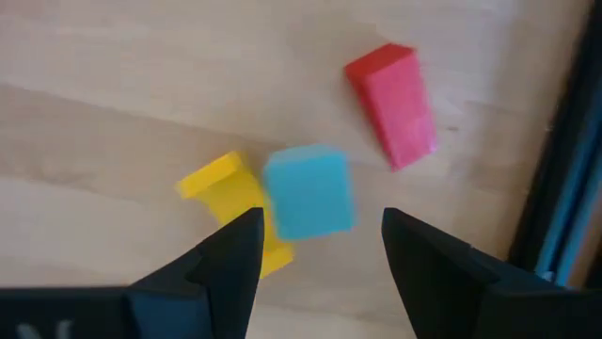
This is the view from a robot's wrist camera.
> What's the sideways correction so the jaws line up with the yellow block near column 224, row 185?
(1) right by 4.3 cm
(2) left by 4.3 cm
2
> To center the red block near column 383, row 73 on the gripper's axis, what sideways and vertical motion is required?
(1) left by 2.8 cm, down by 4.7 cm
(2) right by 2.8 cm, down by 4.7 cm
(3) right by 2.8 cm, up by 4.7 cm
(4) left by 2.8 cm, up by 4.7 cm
3
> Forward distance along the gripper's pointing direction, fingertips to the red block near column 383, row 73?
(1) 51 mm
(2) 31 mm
1
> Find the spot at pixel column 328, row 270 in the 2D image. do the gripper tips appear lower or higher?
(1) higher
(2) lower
1
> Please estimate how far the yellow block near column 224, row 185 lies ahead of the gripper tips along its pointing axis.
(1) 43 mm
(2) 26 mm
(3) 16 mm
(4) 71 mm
2
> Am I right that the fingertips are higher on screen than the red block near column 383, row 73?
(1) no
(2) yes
1
